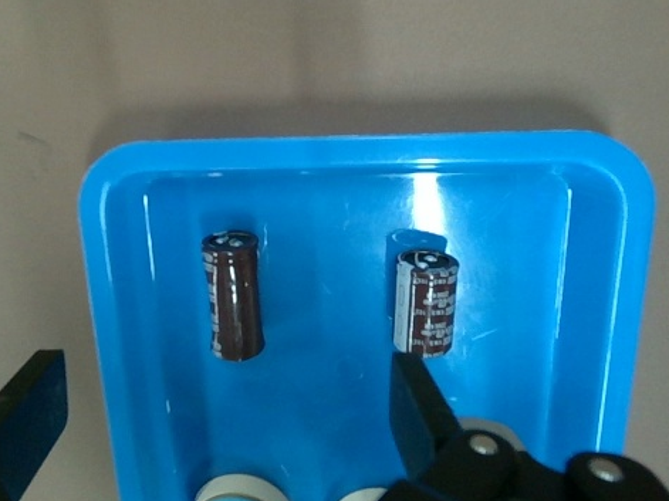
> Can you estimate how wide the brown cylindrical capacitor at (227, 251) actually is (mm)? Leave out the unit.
24
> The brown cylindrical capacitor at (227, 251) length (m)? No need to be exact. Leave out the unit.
0.06
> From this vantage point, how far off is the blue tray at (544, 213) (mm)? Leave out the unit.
272
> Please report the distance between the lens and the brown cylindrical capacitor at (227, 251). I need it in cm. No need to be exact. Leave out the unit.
27
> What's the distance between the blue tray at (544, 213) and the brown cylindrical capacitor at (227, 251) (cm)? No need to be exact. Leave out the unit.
16
